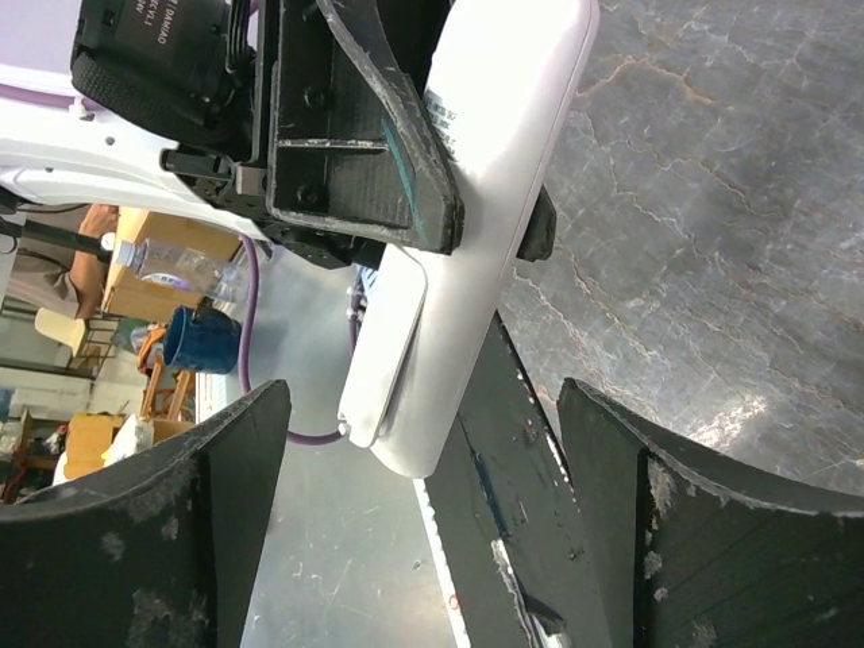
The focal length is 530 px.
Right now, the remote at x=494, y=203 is 5.6 centimeters from the gripper tips.
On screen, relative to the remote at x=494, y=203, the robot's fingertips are lower.
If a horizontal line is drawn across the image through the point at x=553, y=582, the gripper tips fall above it.
